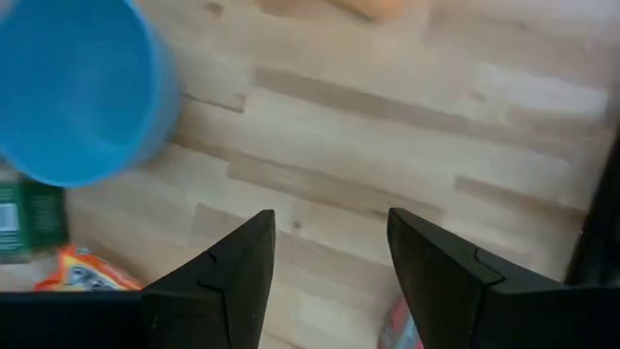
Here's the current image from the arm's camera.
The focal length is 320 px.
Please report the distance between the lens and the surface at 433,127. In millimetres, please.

248 mm

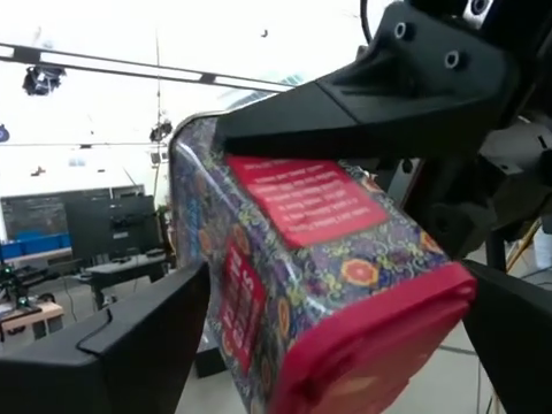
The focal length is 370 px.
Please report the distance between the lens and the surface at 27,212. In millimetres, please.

3831 mm

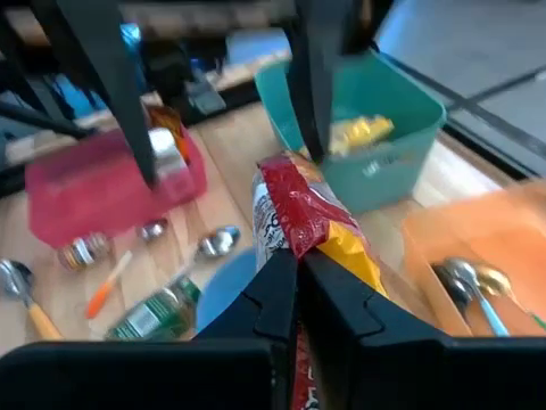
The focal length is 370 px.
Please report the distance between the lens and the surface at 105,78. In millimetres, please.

140 mm

